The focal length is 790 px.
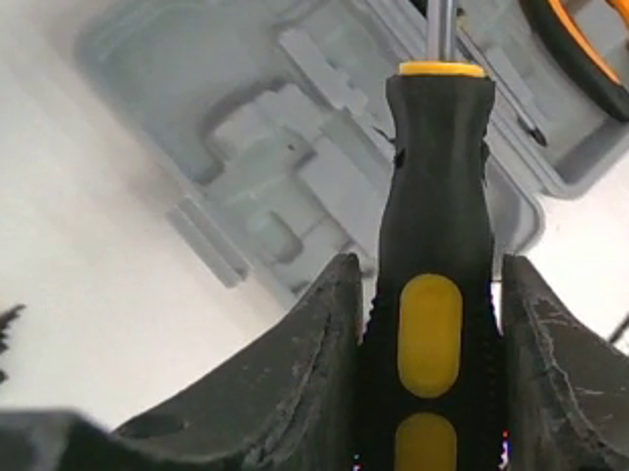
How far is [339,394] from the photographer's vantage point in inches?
3.91

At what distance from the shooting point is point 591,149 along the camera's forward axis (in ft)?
1.266

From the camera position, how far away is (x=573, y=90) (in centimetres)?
39.1

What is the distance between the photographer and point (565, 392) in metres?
0.083

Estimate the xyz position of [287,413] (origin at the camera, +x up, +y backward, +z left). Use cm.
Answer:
(-1.8, -8.1, 0.2)

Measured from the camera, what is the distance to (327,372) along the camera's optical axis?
9.4cm

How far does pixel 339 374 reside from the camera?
3.91 inches

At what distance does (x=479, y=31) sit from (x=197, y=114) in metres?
0.141

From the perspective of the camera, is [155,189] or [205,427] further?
[155,189]

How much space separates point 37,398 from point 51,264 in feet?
0.180

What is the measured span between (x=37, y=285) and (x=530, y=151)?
22.6cm

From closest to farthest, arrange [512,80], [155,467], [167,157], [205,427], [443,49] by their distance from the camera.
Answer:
[155,467] < [205,427] < [443,49] < [167,157] < [512,80]

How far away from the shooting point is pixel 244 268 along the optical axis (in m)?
0.335

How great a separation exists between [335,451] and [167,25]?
297 millimetres

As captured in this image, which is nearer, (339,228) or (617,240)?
(339,228)

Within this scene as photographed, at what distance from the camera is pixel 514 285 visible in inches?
4.85

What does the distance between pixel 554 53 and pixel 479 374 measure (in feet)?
0.990

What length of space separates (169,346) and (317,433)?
28.5cm

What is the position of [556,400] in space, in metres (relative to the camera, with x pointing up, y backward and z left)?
(-0.017, -0.080, -0.025)

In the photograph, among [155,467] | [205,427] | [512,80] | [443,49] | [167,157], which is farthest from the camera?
[512,80]

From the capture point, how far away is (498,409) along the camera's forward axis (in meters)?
0.122

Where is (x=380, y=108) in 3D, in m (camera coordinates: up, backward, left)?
(0.060, -0.371, -0.031)

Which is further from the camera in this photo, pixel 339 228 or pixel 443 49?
pixel 339 228
